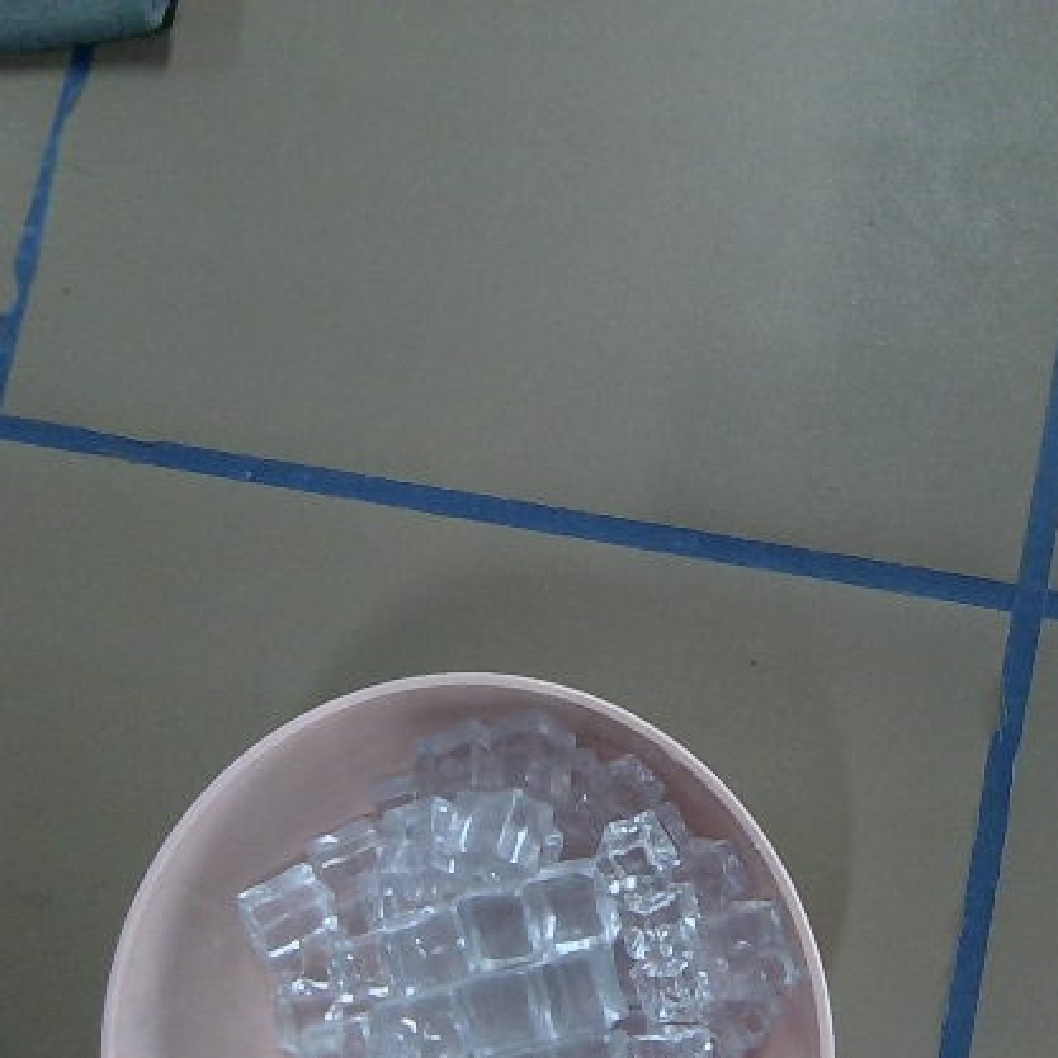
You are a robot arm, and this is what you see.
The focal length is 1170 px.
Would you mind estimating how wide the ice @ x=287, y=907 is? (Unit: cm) 2.8
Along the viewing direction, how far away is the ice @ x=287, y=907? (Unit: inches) 14.5
